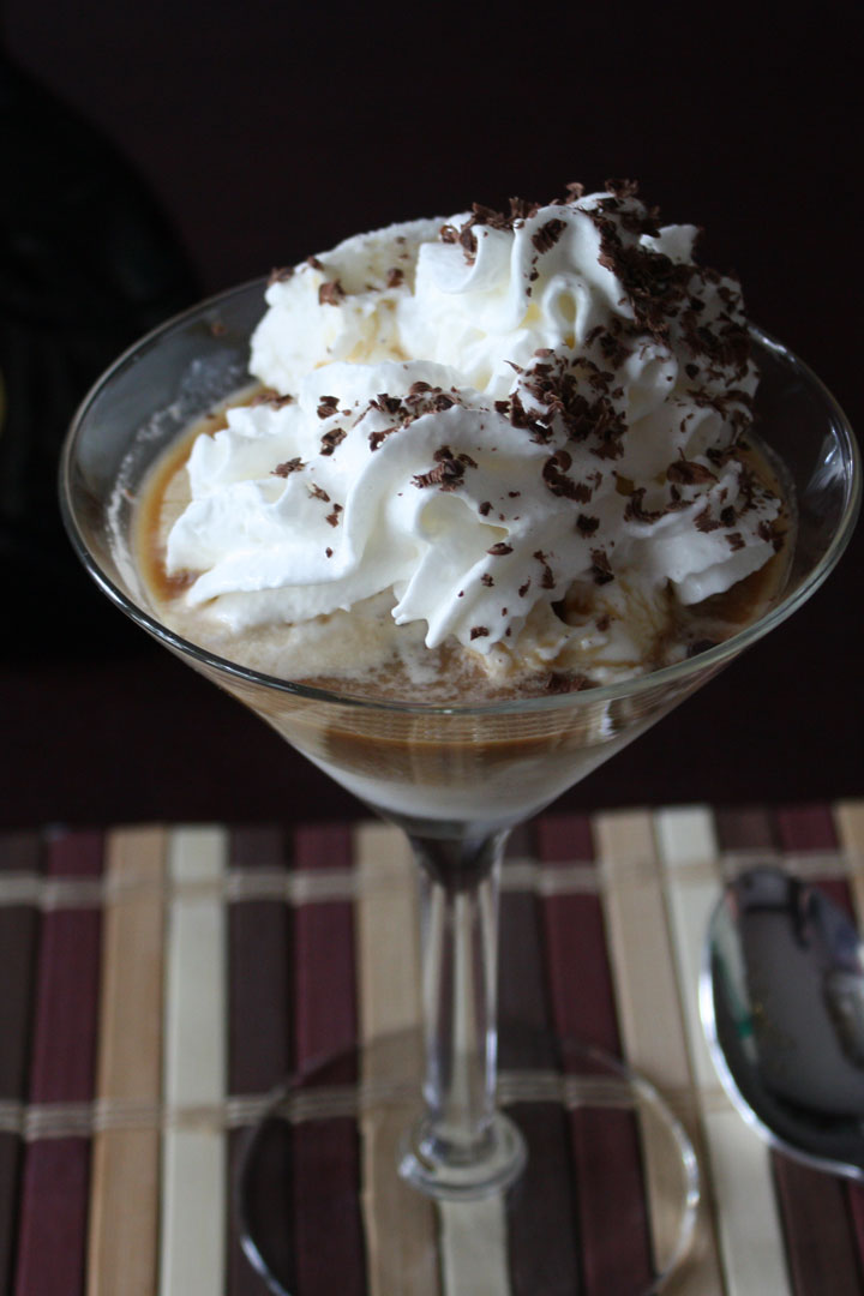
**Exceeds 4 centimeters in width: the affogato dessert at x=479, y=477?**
yes

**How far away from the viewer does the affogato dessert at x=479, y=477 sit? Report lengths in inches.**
about 12.2 inches

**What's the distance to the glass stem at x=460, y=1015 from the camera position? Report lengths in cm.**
about 39.1 centimeters

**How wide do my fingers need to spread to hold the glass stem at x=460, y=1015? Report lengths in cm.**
about 1.1 centimeters

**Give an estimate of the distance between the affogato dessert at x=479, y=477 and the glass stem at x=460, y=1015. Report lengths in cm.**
about 11.7 centimeters

